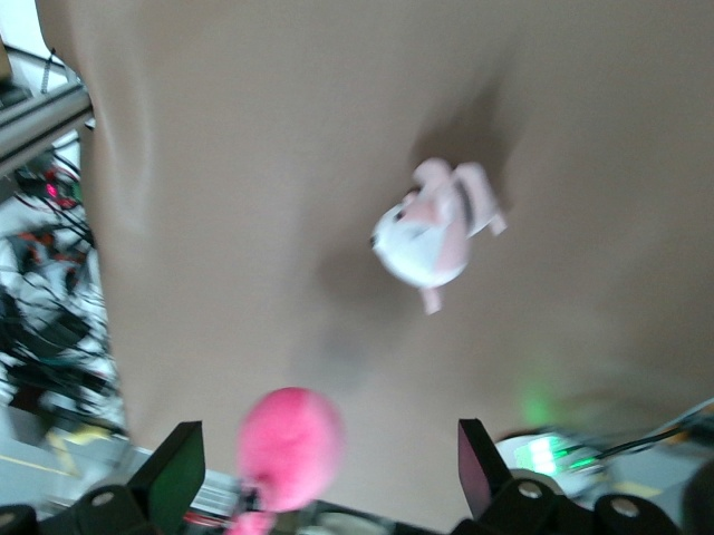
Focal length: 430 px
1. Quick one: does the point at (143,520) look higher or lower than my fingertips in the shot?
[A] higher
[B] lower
[B]
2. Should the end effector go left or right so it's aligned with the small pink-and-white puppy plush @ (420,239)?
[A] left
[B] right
[B]
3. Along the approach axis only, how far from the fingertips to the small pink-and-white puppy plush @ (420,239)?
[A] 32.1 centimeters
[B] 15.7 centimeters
[A]
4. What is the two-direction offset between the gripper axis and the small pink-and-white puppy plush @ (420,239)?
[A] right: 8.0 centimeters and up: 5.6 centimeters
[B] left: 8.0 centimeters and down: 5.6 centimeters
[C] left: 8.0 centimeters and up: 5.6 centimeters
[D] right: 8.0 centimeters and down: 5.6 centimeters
[A]
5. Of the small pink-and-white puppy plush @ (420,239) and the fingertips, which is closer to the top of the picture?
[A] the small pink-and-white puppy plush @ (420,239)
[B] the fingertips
[A]
